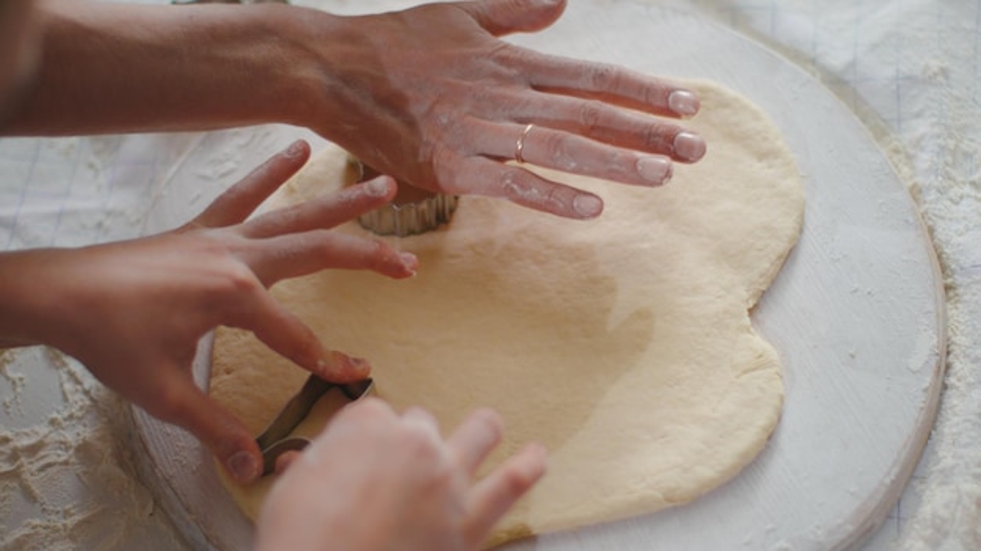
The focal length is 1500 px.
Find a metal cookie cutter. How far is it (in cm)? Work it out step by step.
Position in the image: (296, 415)
Opposite edges: (262, 451), (370, 379)
Span in pixels = sqrt((370 - 262)^2 + (451 - 379)^2) = 130 px
Physical span ≈ 5.0 cm
Distance = focal length * physical span / span in pixels = 1500 * 5.0 / 130 = 57.7 cm
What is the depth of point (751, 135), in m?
0.653
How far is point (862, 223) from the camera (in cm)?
63.9
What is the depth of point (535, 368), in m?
0.592
